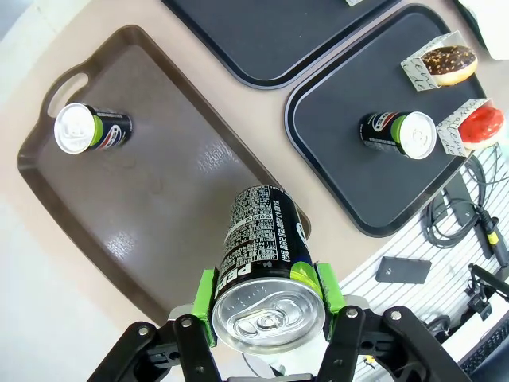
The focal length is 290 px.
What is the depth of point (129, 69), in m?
0.344
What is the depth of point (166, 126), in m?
0.366
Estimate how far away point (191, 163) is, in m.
0.380
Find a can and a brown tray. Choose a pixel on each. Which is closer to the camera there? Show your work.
Can: at (269, 308), depth ≈ 10.9 cm
Brown tray: at (144, 204), depth ≈ 39.0 cm
Compare the depths: 10.9 < 39.0
Closer to the camera: can
